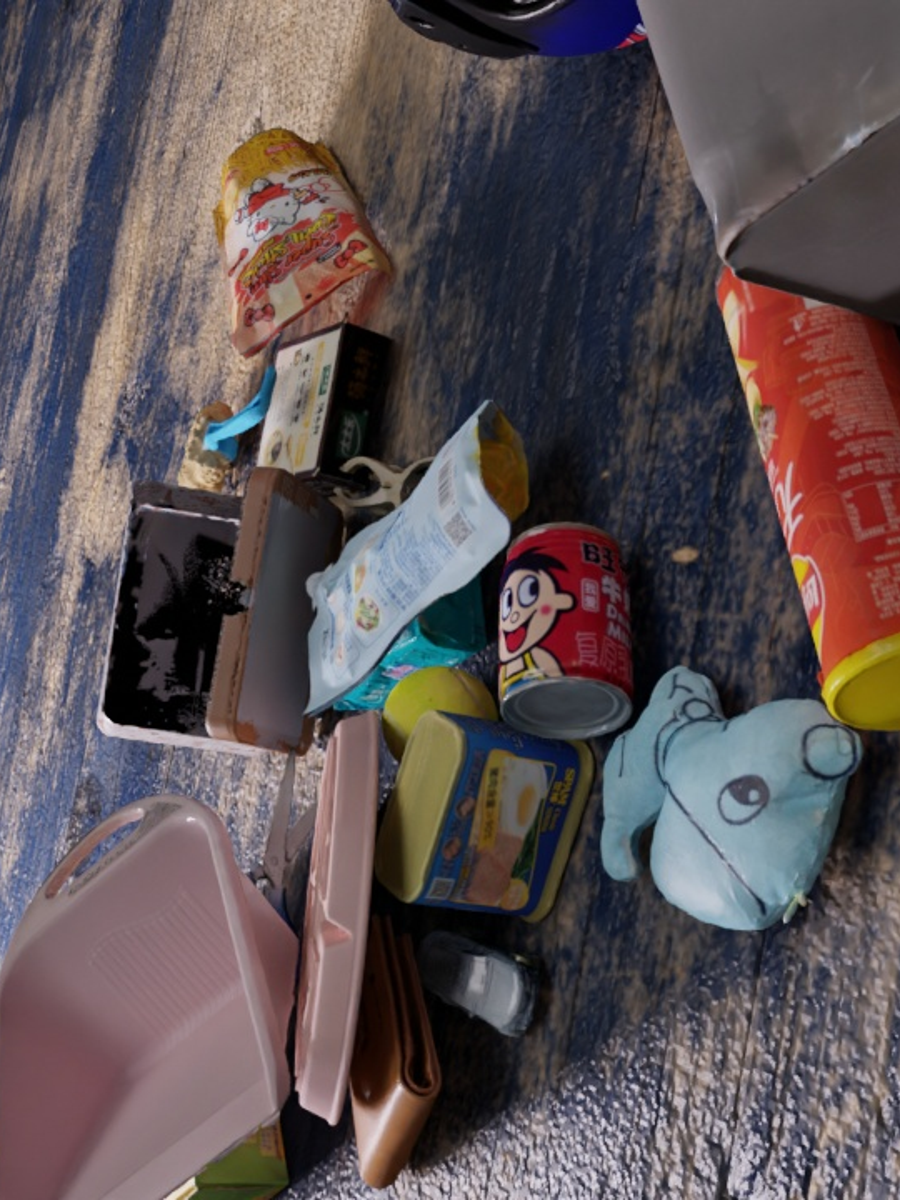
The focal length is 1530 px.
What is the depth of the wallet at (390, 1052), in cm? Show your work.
Edges: (384, 916), (384, 1188)
Real size ~ 14.9 cm
Size in the image = 1188 - 916 = 272 px
Depth = focal length * real size / size in the image = 1530 * 14.9 / 272 = 83.8 cm
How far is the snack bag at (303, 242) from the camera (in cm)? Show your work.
Edges: (232, 152), (323, 301)
Real size ~ 13.3 cm
Size in the image = sqrt((323 - 232)**2 + (301 - 152)**2) = 175 px
Depth = focal length * real size / size in the image = 1530 * 13.3 / 175 = 116.3 cm
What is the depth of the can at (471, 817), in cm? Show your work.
Edges: (389, 796), (576, 840)
Real size ~ 10.0 cm
Size in the image = sqrt((576 - 389)**2 + (840 - 796)**2) = 192 px
Depth = focal length * real size / size in the image = 1530 * 10.0 / 192 = 79.7 cm
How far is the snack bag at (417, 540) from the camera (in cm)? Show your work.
Edges: (523, 448), (309, 662)
Real size ~ 17.1 cm
Size in the image = sqrt((523 - 309)**2 + (662 - 448)**2) = 303 px
Depth = focal length * real size / size in the image = 1530 * 17.1 / 303 = 86.3 cm
